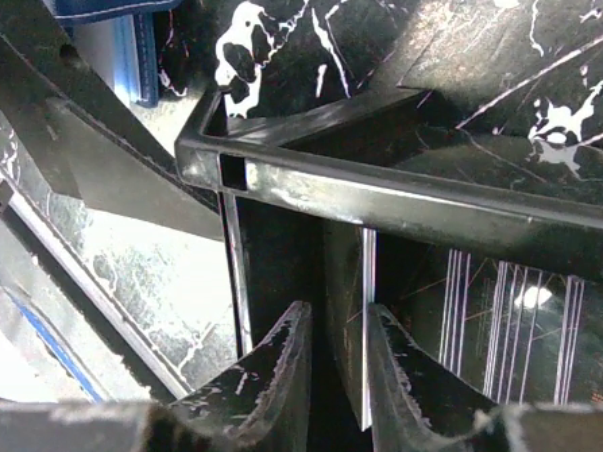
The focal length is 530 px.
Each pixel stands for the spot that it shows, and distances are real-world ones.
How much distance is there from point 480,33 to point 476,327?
0.269 ft

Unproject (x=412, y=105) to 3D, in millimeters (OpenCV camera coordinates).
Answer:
(32, -35, 153)

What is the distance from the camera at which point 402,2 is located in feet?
0.50

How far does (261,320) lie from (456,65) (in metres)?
0.09

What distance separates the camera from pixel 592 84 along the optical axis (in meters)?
0.13

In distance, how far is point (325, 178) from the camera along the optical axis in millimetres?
93

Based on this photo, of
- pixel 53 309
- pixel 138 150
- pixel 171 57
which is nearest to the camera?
pixel 138 150

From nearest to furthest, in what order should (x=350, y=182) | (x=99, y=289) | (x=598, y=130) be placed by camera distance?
1. (x=350, y=182)
2. (x=598, y=130)
3. (x=99, y=289)

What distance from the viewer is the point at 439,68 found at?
15.3 cm

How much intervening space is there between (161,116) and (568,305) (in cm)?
17.8

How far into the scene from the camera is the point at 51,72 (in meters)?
0.15

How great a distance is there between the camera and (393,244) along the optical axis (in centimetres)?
15.2

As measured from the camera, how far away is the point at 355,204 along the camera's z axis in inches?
3.58

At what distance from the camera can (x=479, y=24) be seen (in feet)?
0.47

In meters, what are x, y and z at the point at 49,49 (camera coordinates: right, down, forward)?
(-0.070, -0.049, 0.155)

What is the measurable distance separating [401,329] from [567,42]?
8.5cm

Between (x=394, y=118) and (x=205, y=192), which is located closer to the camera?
(x=394, y=118)

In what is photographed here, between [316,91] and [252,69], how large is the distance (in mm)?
28

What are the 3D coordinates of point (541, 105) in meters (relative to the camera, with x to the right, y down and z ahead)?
(0.065, -0.033, 0.139)

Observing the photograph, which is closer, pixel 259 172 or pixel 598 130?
pixel 259 172

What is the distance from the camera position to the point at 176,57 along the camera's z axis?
0.22 meters

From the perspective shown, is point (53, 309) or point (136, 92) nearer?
point (136, 92)
